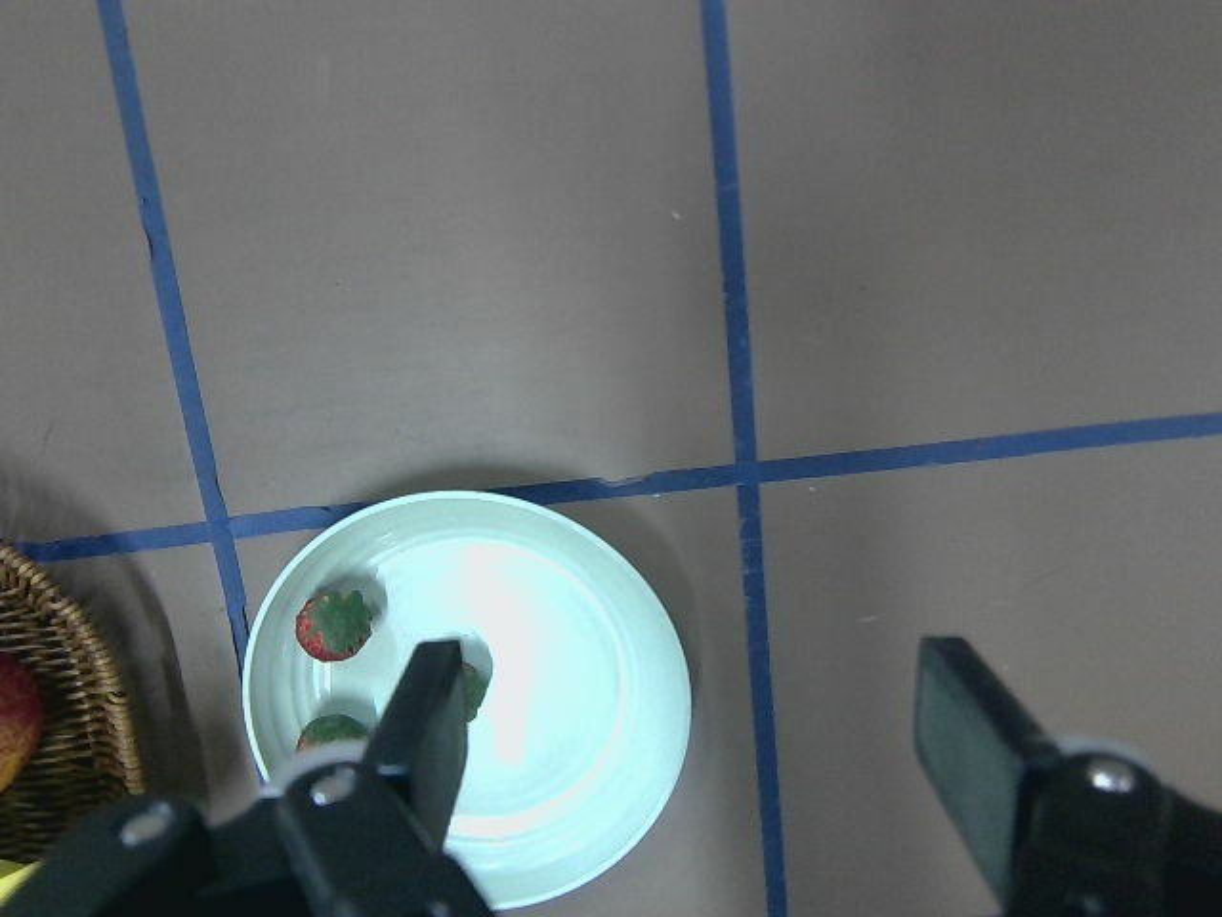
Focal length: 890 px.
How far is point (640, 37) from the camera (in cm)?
35.2
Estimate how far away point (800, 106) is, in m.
0.356
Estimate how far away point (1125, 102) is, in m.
0.352
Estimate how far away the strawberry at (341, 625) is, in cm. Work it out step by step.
Physical size ≈ 3.0 cm
Edges: (296, 629), (370, 624)
Size in the image = √((370 − 296)² + (629 − 624)²) = 74 px
Distance from the camera = focal length × physical size / size in the image = 890 × 3.0 / 74 = 36.1 cm
